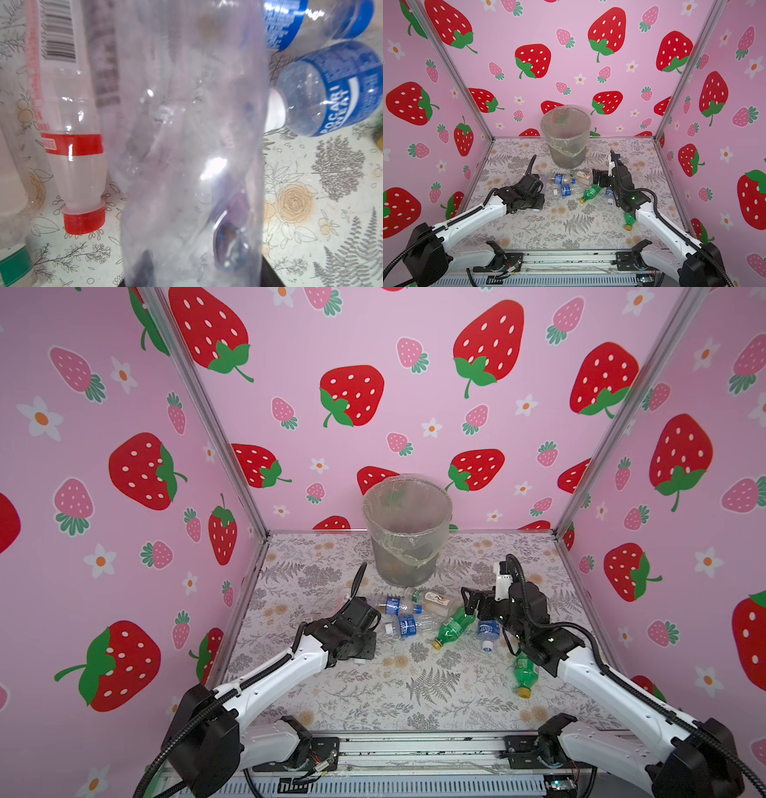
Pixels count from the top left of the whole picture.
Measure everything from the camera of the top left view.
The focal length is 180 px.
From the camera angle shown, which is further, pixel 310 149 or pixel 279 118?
pixel 310 149

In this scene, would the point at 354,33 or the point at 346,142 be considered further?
the point at 346,142

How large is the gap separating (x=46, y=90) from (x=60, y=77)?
0.042ft

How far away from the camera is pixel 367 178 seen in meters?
0.18

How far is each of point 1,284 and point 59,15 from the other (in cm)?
17.8

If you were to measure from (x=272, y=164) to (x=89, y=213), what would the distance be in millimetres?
169

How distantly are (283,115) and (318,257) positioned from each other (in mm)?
152

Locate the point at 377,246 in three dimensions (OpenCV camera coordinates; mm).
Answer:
(203, 104, 181)

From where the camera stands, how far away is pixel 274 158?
18.2 cm

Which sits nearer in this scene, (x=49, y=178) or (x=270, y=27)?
(x=270, y=27)

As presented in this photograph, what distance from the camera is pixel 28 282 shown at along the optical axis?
14.7 cm

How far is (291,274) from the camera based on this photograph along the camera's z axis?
7.02 inches

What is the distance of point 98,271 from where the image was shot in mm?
175

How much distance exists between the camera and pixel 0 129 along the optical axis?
0.583 feet

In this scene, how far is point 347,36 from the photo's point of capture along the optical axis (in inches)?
6.21

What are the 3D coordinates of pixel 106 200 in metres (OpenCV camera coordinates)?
(-0.080, 0.051, 0.177)

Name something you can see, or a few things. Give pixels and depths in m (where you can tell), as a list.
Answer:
- crumpled clear bottle [191,124]
- red-capped bottle [72,152]: 0.136 m

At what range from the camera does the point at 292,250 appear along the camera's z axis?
17.9 centimetres
